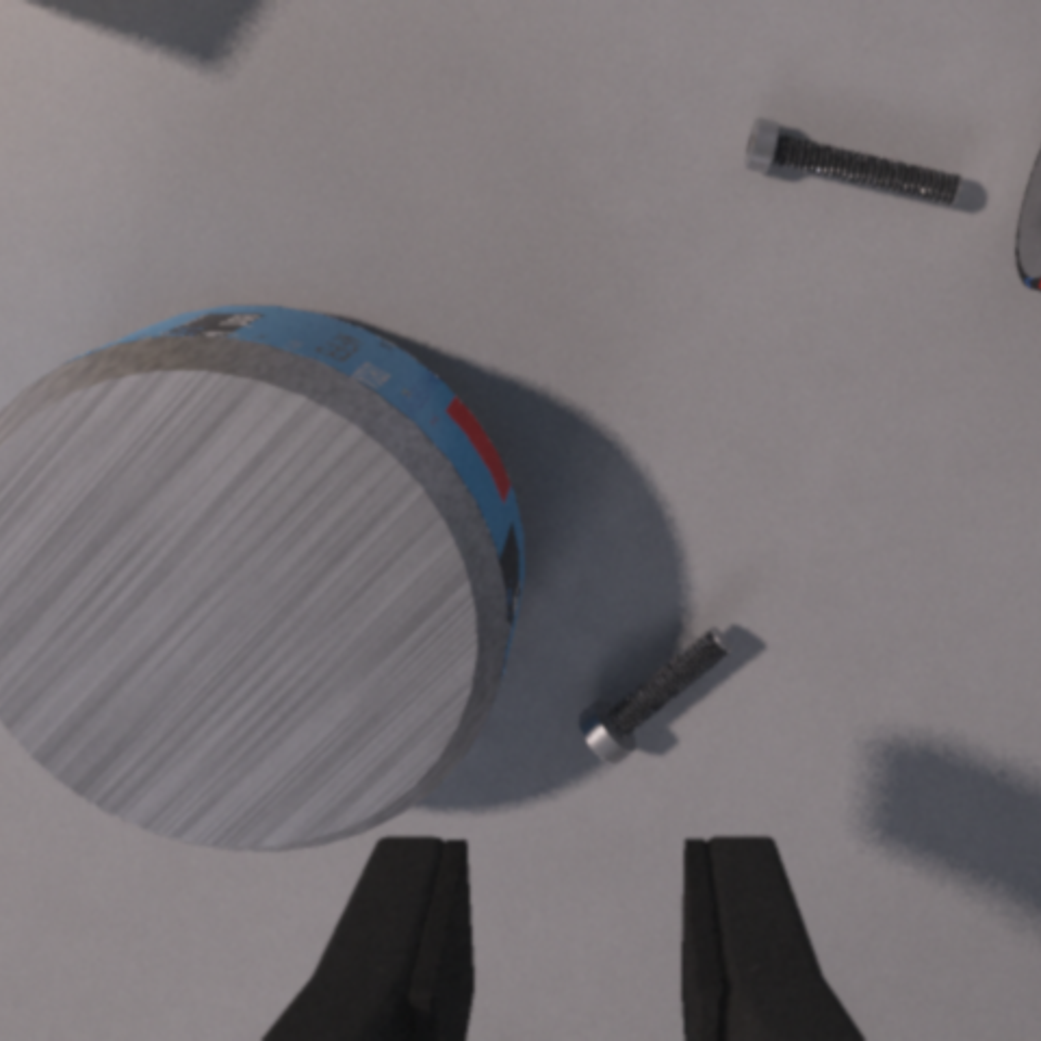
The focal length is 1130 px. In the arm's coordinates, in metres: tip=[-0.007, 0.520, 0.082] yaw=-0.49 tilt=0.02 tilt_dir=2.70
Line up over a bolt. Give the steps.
Bolt: pixel (649, 697)
Spot straight below the gripper: (600, 634)
Error right in the image: about 0.009 m
Error up in the image: about -0.009 m
Image right, in the arm's axes = (cos(yaw), sin(yaw)) = (cos(-0.49), sin(-0.49)) = (0.882, -0.471)
Image up, in the arm's axes = (-sin(yaw), cos(yaw)) = (0.471, 0.882)
Move = error right * image right + error up * image up = 0.009 * (0.882, -0.471) + (-0.009) * (0.471, 0.882) = (0.004, -0.012) m
Target = tip + move = (-0.007, 0.520) + (0.004, -0.012) = (-0.003, 0.508) m
Distance to move = sqrt(0.004^2 + (-0.012)^2) = 0.013 m
Lined up already (within 0.02 m)? 0.013 < 0.02, so yes
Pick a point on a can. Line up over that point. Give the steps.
Can: pixel (237, 577)
Spot straight below the gripper: (600, 634)
Error right in the image: about -0.051 m
Error up in the image: about 0.026 m
Image right, in the arm's axes = (cos(yaw), sin(yaw)) = (cos(-0.49), sin(-0.49)) = (0.882, -0.471)
Image up, in the arm's axes = (-sin(yaw), cos(yaw)) = (0.471, 0.882)
Move = error right * image right + error up * image up = -0.051 * (0.882, -0.471) + 0.026 * (0.471, 0.882) = (-0.033, 0.047) m
Target = tip + move = (-0.007, 0.520) + (-0.033, 0.047) = (-0.040, 0.567) m
Distance to move = sqrt((-0.033)^2 + 0.047^2) = 0.057 m
Lined up already (within 0.02 m)? 0.057 >= 0.02, so no
